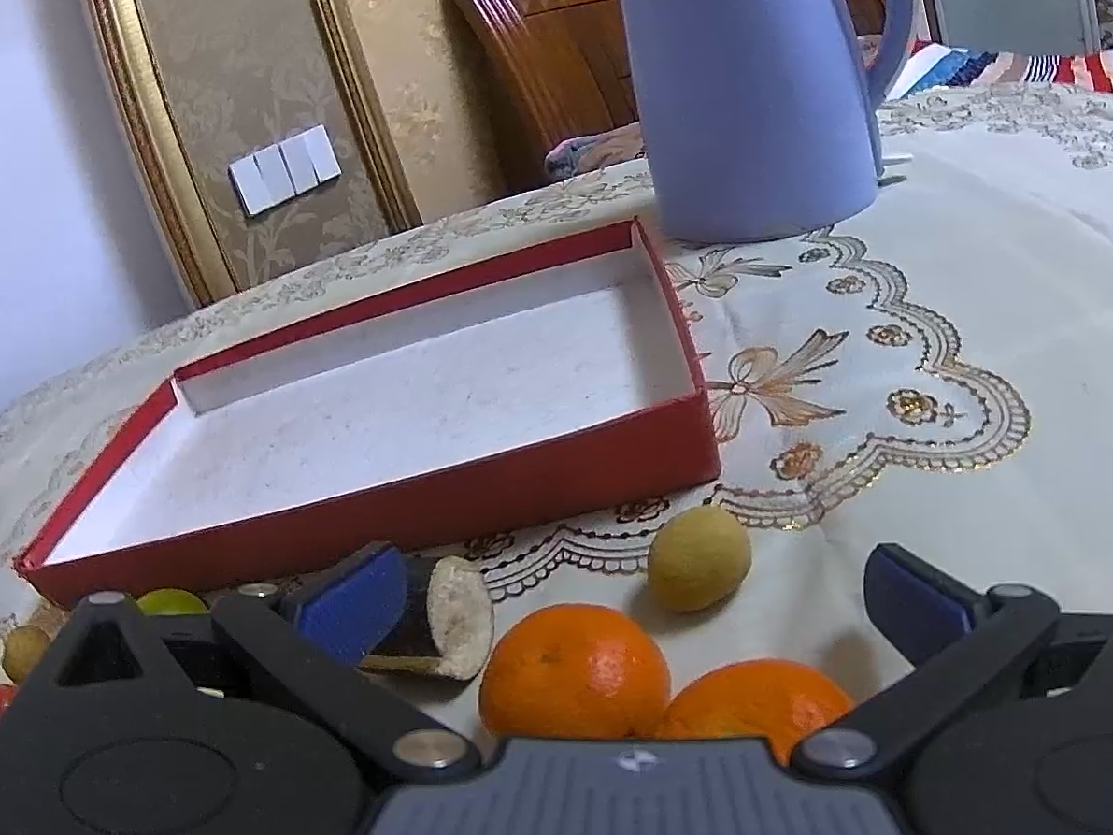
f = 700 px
* **the yellow-brown round fruit located at (703, 552) aperture needed:** 29 mm.
* **the tall lavender kettle located at (755, 92) or the yellow-brown round fruit located at (703, 552) farther away:** The tall lavender kettle.
* **the orange located at (578, 669) z-depth:** 136 mm.
